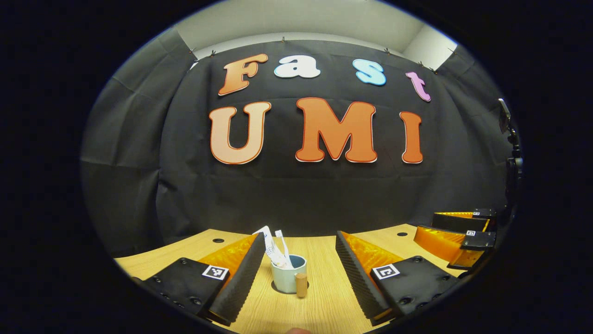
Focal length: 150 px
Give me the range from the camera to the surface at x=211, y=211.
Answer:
Roughly 633 millimeters
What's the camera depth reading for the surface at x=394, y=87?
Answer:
Roughly 606 millimeters
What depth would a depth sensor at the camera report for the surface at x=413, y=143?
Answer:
Roughly 599 millimeters
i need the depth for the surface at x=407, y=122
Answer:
Roughly 602 millimeters
